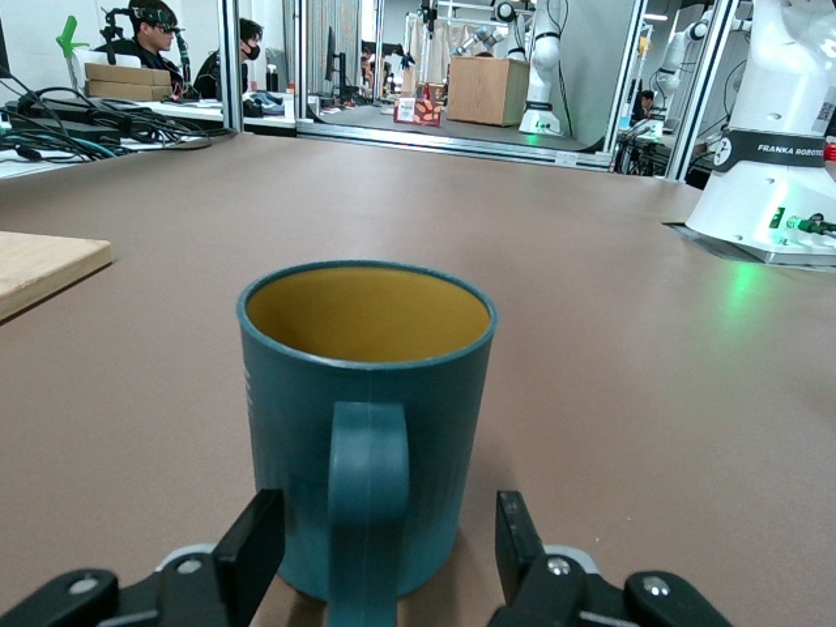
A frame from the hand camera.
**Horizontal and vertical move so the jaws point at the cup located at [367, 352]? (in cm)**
1.2 centimetres left; 4.5 centimetres up

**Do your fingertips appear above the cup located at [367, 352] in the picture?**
no

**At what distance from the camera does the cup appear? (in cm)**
20.5 centimetres

